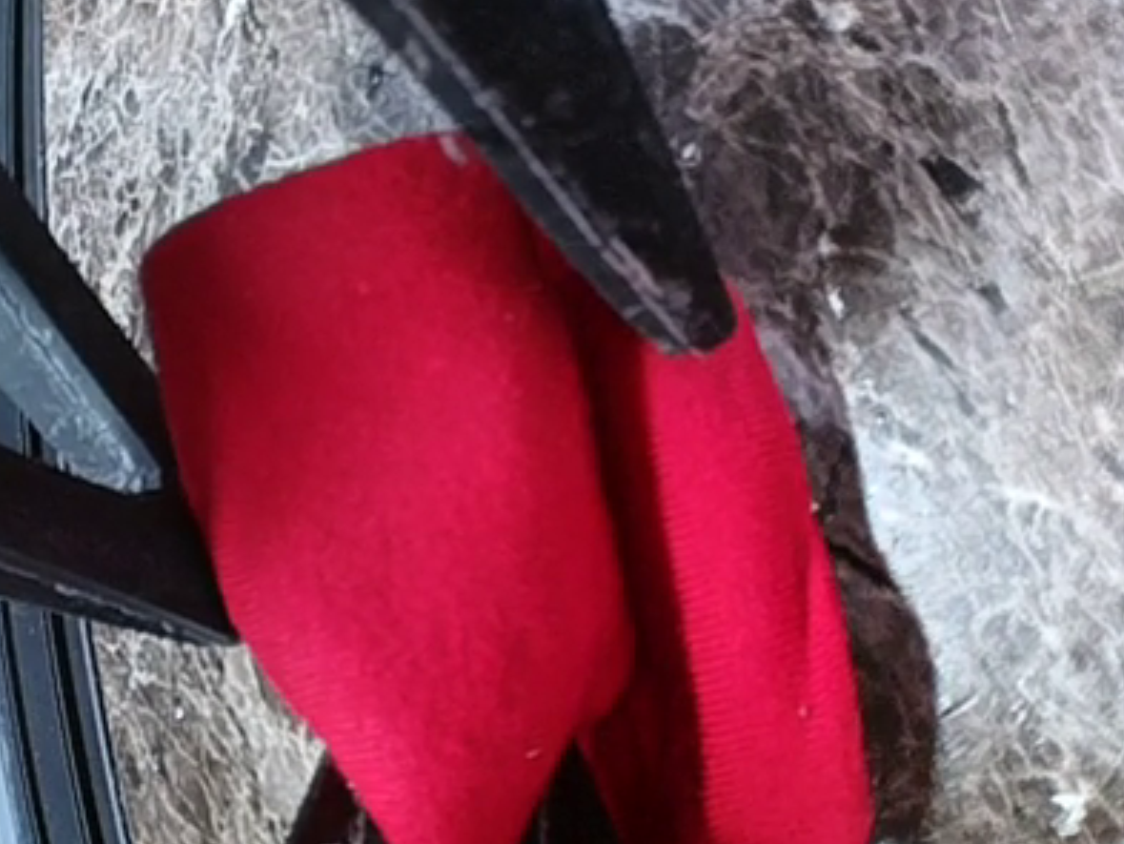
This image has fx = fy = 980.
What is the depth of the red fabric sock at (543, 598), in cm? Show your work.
Actual size ≈ 4.3 cm
Opposite edges: (282, 688), (807, 509)
Size in pixels = √((807 - 282)² + (688 - 509)²) = 555 px
Distance from the camera = focal length · actual size / size in pixels = 980 · 4.3 / 555 = 7.6 cm
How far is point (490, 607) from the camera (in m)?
0.068
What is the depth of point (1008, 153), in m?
0.065
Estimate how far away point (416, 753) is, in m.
0.067
